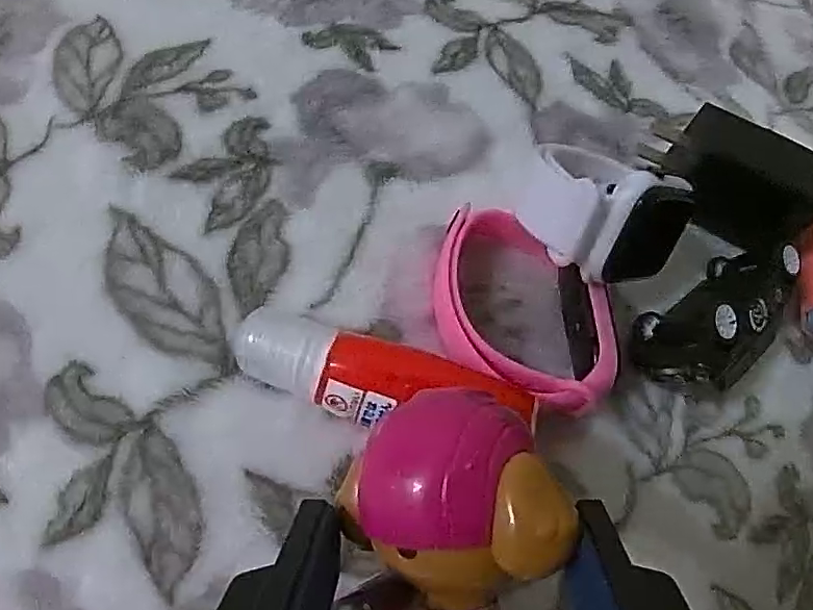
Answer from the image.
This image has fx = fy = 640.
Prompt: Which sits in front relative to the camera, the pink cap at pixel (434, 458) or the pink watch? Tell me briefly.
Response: Going with the pink cap.

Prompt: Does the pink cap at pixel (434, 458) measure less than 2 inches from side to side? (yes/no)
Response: yes

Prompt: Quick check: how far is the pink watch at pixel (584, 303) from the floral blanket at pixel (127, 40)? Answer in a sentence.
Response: It's about 7.3 inches.

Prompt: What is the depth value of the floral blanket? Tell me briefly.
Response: 7.6 inches or so.

